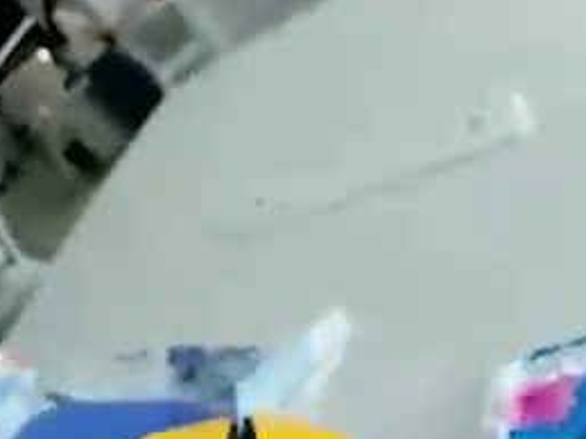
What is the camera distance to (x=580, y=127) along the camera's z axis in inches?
10.71

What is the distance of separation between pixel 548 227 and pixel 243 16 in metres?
0.924

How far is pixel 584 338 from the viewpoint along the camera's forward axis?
0.615ft

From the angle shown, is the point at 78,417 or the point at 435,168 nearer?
the point at 78,417

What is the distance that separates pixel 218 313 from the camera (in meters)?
0.376

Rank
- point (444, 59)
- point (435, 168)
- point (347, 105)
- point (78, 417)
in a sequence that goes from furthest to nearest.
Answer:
point (347, 105) > point (444, 59) > point (435, 168) > point (78, 417)

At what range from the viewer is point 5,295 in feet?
5.229

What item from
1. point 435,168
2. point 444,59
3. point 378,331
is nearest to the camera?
point 378,331

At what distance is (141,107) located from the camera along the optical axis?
375.3 cm

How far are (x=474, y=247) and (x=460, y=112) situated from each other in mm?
142

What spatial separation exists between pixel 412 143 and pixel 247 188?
18.8 centimetres

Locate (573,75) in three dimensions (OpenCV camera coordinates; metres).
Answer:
(0.214, -0.103, 0.305)

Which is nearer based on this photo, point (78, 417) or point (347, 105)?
point (78, 417)

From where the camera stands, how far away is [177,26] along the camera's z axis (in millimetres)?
2424

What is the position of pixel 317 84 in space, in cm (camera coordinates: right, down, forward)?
(3.3, -16.4, 57.2)

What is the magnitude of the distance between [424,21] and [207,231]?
347 mm

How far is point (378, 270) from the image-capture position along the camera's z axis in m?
0.307

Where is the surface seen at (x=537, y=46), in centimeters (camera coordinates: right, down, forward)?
(21.5, -14.4, 35.6)

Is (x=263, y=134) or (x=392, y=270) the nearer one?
(x=392, y=270)

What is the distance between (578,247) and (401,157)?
176 mm

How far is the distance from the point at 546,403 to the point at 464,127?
0.747ft

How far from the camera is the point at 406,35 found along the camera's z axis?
1.713 ft

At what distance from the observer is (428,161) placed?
349 mm
